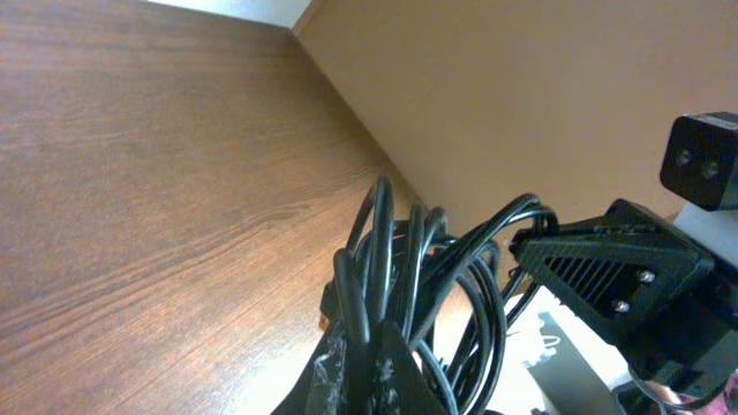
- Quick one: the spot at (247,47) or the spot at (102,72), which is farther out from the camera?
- the spot at (247,47)
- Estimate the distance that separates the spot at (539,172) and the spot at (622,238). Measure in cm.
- 64.8 centimetres
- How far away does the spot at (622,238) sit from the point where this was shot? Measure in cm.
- 19.4 centimetres
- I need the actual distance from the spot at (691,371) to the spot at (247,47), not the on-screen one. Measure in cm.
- 79.1 centimetres
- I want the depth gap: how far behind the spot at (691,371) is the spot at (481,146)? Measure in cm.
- 64.9 centimetres
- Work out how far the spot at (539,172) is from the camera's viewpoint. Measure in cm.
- 79.3 centimetres
